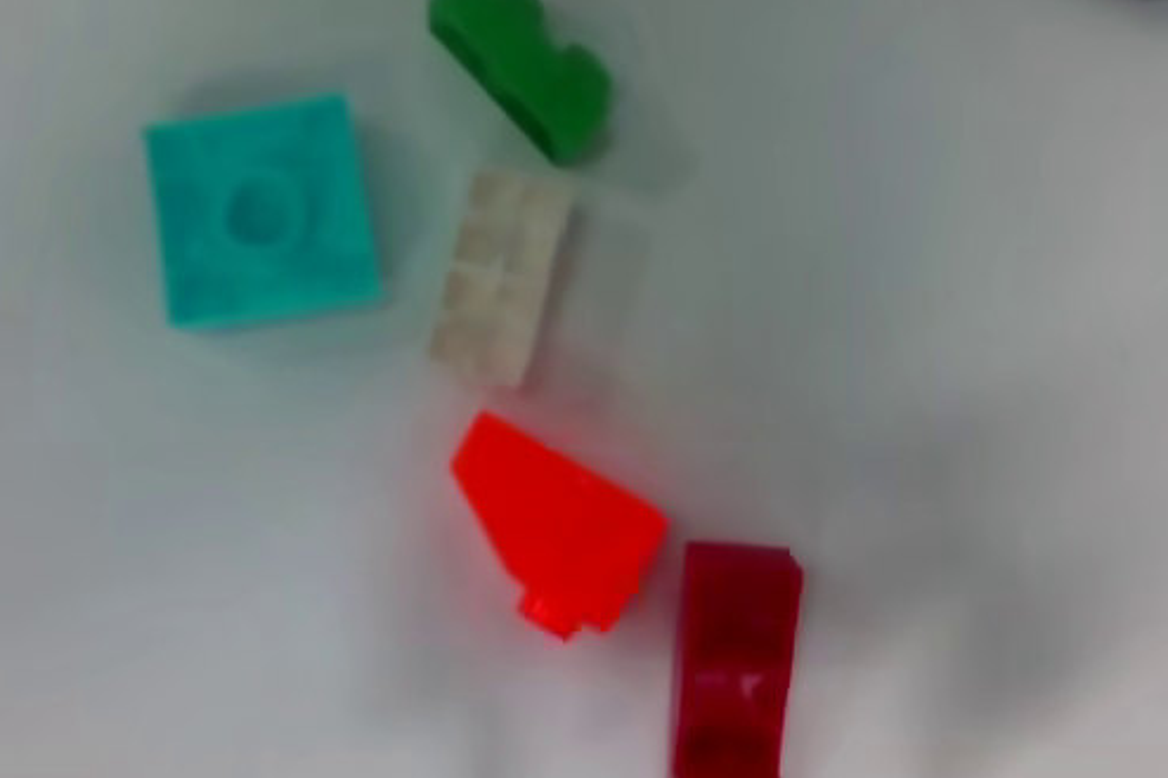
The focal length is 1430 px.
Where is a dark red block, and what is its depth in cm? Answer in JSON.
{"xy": [736, 679], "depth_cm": 20.7}
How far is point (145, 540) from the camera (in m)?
0.22
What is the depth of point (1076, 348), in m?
0.22
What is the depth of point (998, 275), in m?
0.22
